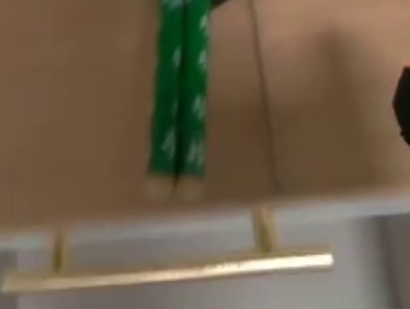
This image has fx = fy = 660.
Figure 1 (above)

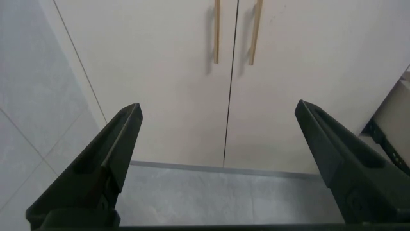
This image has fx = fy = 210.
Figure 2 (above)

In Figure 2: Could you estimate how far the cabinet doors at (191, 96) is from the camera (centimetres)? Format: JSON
{"estimate_cm": 57.0}

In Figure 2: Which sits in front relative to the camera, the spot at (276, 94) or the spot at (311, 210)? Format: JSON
{"estimate": "spot at (276, 94)"}

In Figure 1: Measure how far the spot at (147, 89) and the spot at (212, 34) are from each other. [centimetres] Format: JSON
{"estimate_cm": 2.4}

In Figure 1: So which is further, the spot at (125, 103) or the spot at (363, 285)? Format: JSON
{"estimate": "spot at (363, 285)"}

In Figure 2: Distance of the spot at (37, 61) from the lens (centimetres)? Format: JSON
{"estimate_cm": 45.1}

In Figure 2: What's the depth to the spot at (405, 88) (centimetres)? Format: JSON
{"estimate_cm": 47.5}

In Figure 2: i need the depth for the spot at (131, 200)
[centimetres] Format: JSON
{"estimate_cm": 79.9}

